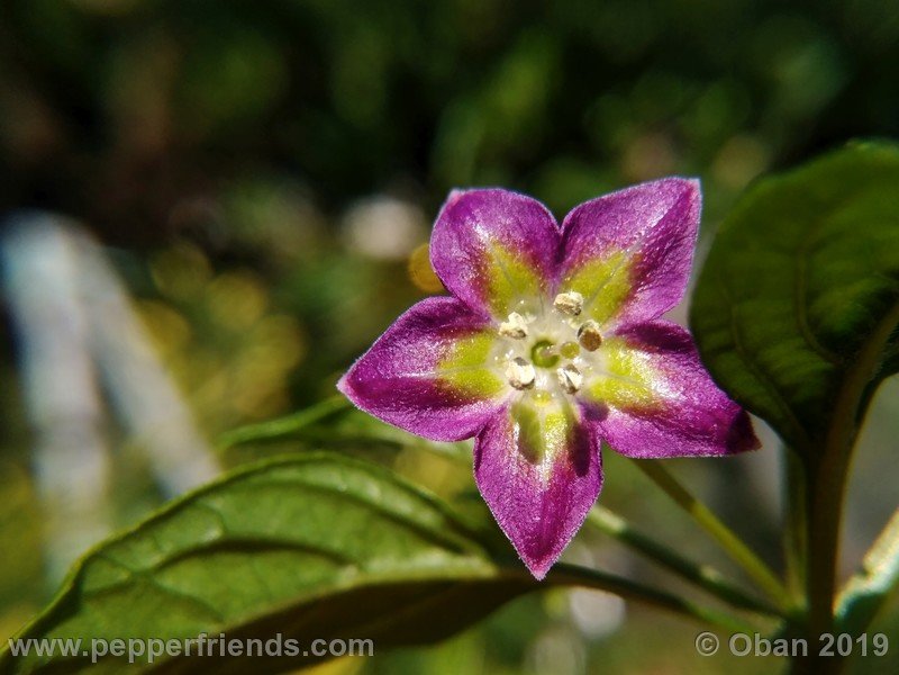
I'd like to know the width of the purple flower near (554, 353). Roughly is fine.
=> Close to 2 centimetres.
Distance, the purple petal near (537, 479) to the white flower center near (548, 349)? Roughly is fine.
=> It's about 1 centimetre.
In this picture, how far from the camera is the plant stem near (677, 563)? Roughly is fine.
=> Roughly 8 centimetres.
